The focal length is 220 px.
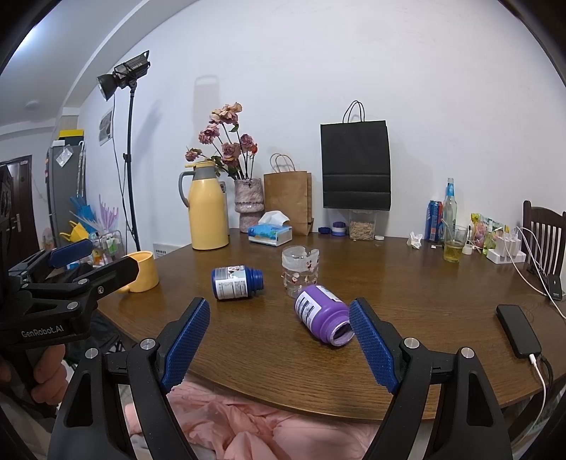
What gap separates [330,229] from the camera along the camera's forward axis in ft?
2.985

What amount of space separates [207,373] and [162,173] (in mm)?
1343

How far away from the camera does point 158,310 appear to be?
0.367m

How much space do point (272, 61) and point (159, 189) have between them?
104.1 cm

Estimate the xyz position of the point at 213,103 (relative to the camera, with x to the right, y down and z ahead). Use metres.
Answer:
(-0.357, -0.735, 0.965)

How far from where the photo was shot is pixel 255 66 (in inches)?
32.49

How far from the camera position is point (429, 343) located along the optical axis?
24.6cm

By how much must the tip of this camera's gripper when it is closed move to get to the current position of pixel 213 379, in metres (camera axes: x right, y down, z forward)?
(-0.084, 0.138, 0.095)

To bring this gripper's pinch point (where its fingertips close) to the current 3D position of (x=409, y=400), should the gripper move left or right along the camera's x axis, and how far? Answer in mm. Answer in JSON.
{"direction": "right", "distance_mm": 40}

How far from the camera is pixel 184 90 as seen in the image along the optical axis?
3.310ft

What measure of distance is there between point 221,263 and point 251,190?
405 millimetres

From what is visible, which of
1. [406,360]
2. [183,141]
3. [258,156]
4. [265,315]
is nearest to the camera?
[406,360]

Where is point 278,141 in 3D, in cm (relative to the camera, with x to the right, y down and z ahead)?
(-0.4, -44.0, 90.1)

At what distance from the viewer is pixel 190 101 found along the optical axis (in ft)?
3.315

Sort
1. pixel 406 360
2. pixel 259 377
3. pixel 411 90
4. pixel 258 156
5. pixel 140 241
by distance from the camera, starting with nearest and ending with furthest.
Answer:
pixel 406 360 → pixel 259 377 → pixel 411 90 → pixel 258 156 → pixel 140 241

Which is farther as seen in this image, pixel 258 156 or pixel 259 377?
pixel 258 156

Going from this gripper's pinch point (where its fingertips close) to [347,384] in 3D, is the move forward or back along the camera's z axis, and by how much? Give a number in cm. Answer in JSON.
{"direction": "forward", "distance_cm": 8.0}

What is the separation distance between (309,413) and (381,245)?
661 millimetres

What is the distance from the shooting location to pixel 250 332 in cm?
32.1

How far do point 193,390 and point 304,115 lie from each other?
100.8cm

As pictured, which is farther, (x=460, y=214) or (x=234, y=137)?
(x=234, y=137)

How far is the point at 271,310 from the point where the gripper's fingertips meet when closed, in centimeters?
26.8

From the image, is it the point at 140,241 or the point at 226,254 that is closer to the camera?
the point at 226,254

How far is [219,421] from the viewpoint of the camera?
262mm

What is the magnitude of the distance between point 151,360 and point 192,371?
8.65 inches

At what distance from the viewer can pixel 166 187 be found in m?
1.237

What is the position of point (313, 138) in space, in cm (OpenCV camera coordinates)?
(14.1, -43.0, 84.1)
